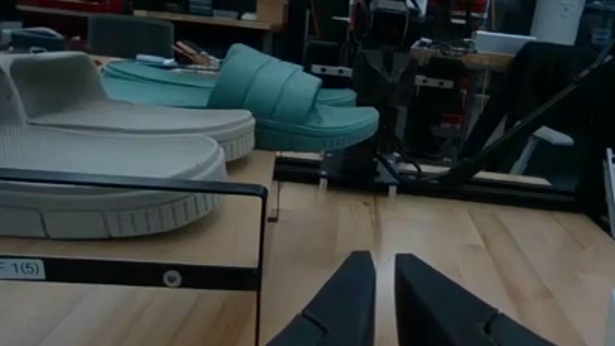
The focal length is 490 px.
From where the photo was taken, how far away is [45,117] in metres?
0.301

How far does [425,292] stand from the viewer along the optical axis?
0.082 meters

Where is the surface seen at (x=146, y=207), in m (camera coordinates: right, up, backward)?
(-0.060, -0.013, -0.186)

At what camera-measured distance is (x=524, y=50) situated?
2.162 meters

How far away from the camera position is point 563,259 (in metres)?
0.571

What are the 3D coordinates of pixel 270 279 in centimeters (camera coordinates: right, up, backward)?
(-3.6, -10.6, -48.0)

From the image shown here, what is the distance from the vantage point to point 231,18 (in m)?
4.485

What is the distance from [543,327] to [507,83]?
197.1 cm

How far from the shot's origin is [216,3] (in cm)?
459.9

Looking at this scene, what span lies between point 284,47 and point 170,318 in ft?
14.301

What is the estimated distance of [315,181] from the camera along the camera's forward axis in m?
0.781

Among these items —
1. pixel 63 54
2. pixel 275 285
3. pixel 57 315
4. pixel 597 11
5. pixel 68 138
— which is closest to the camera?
pixel 68 138

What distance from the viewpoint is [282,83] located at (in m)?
0.391

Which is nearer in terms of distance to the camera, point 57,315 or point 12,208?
point 12,208

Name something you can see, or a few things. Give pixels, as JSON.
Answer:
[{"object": "narrow slit", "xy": [381, 280]}]

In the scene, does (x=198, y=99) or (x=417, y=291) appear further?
(x=198, y=99)

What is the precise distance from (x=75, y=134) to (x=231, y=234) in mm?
120

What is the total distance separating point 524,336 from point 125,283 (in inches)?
5.98
